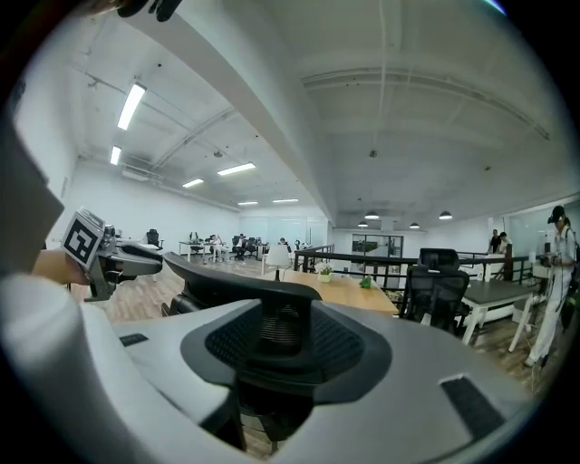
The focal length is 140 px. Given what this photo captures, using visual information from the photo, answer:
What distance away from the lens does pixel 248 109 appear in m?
0.810

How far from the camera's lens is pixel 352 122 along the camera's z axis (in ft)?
6.459

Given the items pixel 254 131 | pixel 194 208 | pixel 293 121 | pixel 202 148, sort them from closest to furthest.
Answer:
1. pixel 293 121
2. pixel 254 131
3. pixel 202 148
4. pixel 194 208

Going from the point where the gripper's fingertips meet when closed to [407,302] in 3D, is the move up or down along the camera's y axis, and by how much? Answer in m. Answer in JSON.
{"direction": "down", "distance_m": 0.797}

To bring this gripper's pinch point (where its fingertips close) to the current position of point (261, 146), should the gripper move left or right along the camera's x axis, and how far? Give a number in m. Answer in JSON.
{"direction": "left", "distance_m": 0.681}

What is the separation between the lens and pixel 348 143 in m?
2.541

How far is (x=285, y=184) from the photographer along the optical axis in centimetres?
524.1

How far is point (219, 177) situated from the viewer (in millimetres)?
4643

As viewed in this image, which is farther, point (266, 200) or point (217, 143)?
point (266, 200)

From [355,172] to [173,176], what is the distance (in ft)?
20.844

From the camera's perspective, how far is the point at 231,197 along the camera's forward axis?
246.60 inches

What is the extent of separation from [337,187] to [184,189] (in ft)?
19.478

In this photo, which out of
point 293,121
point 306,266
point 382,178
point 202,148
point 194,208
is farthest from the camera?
point 194,208

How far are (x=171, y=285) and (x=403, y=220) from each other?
7940 millimetres

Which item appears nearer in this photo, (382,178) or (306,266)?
(306,266)

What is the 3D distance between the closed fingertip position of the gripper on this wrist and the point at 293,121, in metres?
1.677

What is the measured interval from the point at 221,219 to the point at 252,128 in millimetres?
5017

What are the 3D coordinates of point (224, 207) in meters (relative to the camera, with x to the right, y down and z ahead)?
(-3.289, -1.161, 6.445)

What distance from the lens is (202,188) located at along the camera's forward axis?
17.133 feet

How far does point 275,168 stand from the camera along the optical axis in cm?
405.7

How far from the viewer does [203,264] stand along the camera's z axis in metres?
4.086

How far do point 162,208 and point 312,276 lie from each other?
19.164 feet

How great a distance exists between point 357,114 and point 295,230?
14.644 ft

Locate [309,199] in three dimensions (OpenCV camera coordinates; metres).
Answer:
(0.838, -1.327, 5.680)

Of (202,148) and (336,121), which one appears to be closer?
(336,121)

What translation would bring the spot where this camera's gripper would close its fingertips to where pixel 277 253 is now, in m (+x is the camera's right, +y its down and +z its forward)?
(-0.090, 0.127, 0.985)

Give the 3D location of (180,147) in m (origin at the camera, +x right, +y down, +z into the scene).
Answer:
(-2.687, -2.070, 2.525)
